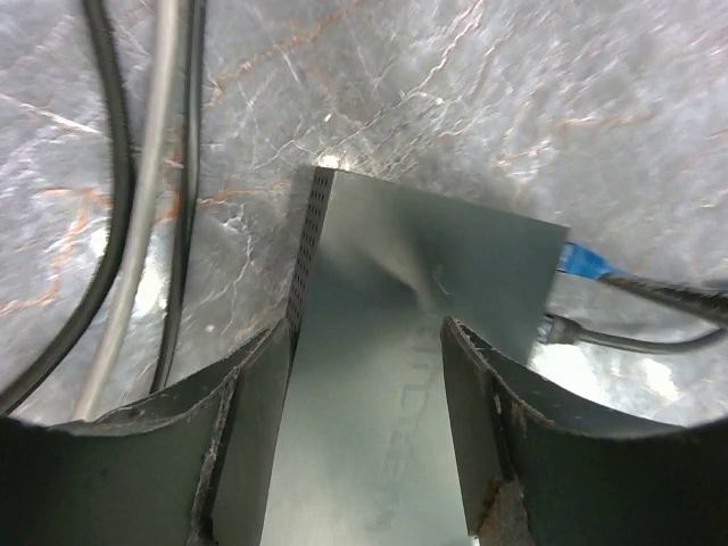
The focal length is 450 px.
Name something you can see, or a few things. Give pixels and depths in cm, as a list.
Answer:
- blue plug [580, 259]: 19.0 cm
- black plug [561, 330]: 19.8 cm

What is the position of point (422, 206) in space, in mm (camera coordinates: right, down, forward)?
(16, -21, 141)

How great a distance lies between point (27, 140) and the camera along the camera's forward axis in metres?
0.131

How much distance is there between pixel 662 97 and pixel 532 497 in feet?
0.690

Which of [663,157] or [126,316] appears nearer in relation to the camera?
[126,316]

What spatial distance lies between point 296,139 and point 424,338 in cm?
8.2

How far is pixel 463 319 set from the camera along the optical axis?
155mm

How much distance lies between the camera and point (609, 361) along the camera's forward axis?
0.236 metres

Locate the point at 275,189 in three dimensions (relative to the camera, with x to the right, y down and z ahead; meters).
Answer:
(-0.033, -0.030, 0.158)

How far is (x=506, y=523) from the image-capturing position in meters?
0.081

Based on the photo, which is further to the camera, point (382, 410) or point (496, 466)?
point (382, 410)

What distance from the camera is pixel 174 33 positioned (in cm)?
13.6

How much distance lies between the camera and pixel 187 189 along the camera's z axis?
0.481ft

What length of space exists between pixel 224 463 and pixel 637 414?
0.831ft

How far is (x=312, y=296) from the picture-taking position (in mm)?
135

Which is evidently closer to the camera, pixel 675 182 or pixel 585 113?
pixel 585 113

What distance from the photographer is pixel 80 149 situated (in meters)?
0.135
